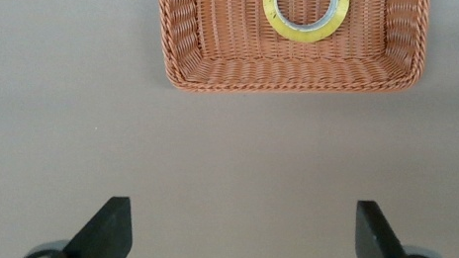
Prompt: Say the move that gets the fingers lined up with the yellow tape roll at pixel column 303, row 33.
Response: Right 0.056 meters and up 0.089 meters.

Prompt: What forward advance puts the fingertips level with the yellow tape roll at pixel column 303, row 33?
Response: 0.356 meters.

